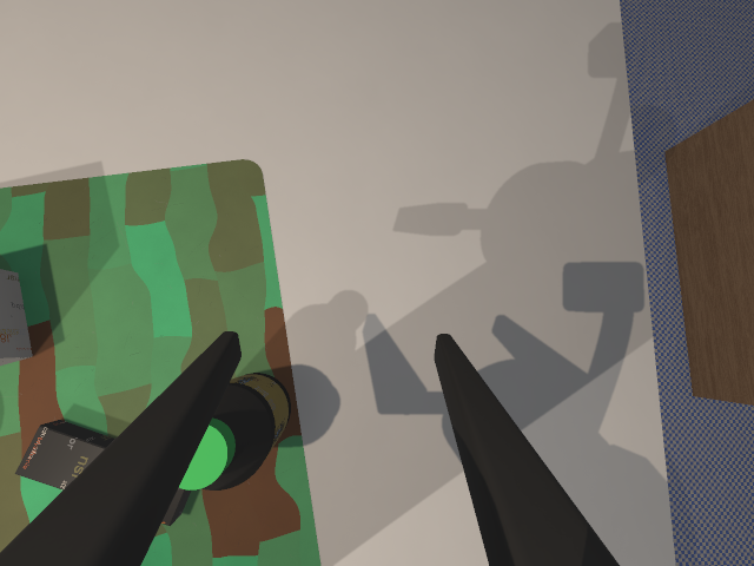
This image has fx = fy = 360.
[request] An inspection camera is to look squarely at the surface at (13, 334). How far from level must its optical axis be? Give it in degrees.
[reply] 0
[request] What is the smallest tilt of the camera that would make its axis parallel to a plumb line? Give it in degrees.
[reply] 11
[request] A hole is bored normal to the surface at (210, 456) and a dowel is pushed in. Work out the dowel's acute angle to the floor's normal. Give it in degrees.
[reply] 0
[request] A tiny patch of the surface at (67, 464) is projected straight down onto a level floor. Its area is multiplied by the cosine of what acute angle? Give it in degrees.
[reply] 0
